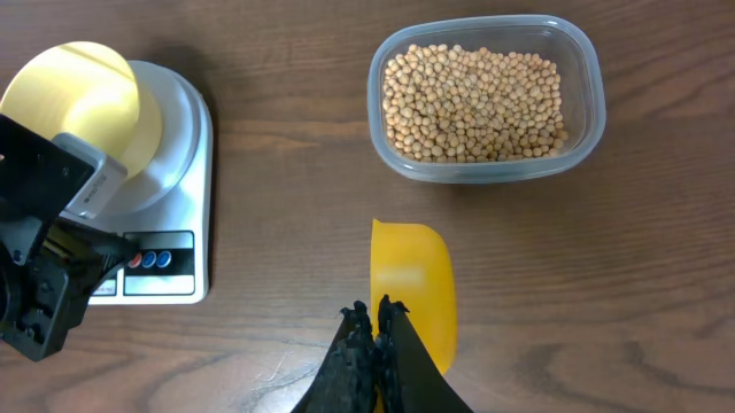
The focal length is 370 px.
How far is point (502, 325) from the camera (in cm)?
29.9
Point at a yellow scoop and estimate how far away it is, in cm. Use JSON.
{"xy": [75, 93], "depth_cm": 31.1}
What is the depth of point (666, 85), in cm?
32.3
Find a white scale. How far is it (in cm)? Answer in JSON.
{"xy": [156, 210], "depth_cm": 32.3}
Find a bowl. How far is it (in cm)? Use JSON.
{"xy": [524, 33], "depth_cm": 27.5}
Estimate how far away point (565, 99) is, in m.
0.28
